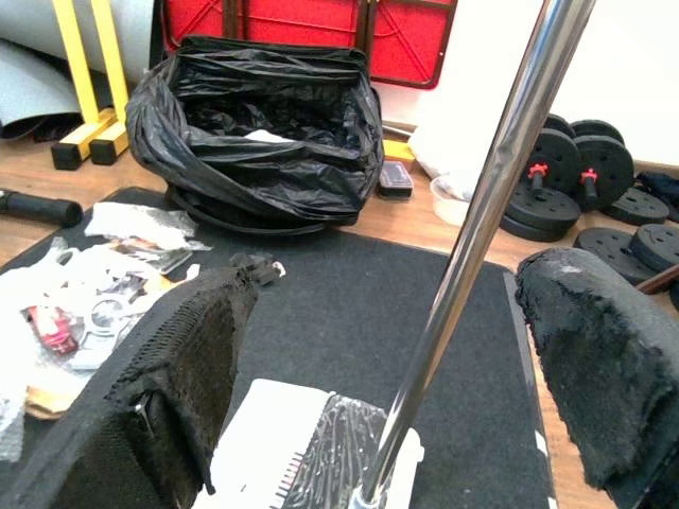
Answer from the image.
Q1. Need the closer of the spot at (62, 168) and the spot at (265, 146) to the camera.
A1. The spot at (265, 146).

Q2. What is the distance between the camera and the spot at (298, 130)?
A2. About 1090 mm.

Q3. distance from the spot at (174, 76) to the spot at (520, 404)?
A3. About 897 mm.

